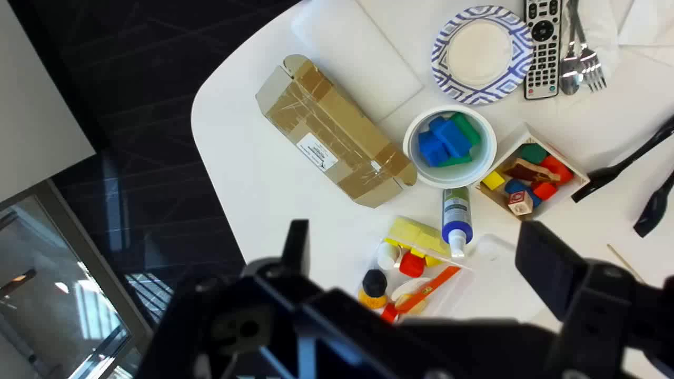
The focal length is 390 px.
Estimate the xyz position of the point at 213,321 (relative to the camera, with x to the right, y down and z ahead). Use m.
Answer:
(-0.032, 0.033, 0.097)

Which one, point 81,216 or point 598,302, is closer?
point 598,302

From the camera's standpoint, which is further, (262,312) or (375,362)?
(262,312)

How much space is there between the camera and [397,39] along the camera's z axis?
2.141ft

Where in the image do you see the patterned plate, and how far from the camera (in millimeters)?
(480, 52), 630 millimeters

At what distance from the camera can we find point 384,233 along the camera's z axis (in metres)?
0.851

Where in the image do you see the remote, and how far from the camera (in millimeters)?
(542, 68), 605 millimeters

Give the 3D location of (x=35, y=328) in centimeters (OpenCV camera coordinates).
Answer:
(-221.2, 99.9, 280.4)

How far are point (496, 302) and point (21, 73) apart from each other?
1996 millimetres

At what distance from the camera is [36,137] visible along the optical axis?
5.453ft

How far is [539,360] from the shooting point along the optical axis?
0.274ft

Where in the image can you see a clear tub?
(459, 290)

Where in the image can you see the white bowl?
(452,182)

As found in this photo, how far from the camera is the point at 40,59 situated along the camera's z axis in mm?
1691

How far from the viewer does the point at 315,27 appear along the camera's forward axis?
2.189 feet

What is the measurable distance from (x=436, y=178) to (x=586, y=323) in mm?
624

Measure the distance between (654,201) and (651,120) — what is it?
0.152 metres

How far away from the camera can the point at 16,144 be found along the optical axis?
1.592 meters

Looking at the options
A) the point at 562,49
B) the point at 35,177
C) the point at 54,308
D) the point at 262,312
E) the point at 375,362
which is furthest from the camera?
the point at 54,308

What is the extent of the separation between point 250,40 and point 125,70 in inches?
49.54

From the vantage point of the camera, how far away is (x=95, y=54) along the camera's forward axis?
1.676 meters
